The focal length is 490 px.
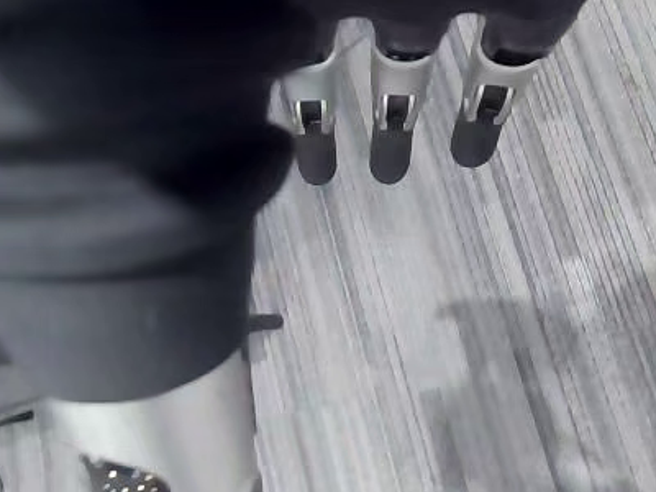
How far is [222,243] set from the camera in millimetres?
95

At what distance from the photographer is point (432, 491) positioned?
0.60m

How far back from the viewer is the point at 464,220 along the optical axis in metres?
0.65

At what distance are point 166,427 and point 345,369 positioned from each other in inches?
23.23

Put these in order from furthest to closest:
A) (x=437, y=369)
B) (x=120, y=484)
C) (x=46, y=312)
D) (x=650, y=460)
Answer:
(x=437, y=369) → (x=650, y=460) → (x=120, y=484) → (x=46, y=312)

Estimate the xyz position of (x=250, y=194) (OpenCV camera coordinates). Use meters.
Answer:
(-0.010, -0.006, 0.064)

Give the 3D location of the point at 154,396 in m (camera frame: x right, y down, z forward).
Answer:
(-0.041, 0.036, 0.115)

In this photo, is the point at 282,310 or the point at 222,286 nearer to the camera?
the point at 222,286

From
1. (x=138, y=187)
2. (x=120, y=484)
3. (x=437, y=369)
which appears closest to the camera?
(x=138, y=187)

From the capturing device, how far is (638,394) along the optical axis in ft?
1.72

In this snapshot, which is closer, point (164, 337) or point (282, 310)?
point (164, 337)

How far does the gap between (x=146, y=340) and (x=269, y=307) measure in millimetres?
684

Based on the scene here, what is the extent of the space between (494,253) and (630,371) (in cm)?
20.1

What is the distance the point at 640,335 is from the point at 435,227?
0.886 ft

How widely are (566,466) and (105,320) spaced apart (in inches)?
23.23

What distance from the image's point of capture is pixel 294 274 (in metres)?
0.77

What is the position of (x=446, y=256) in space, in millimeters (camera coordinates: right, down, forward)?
(157, 15, 653)

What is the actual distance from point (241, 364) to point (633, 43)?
661 millimetres

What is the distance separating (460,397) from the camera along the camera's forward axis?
60.7 centimetres

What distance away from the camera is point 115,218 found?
0.201 feet

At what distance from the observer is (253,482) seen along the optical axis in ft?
0.50

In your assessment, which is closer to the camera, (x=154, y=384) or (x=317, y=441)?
(x=154, y=384)

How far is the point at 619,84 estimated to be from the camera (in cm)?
60.0
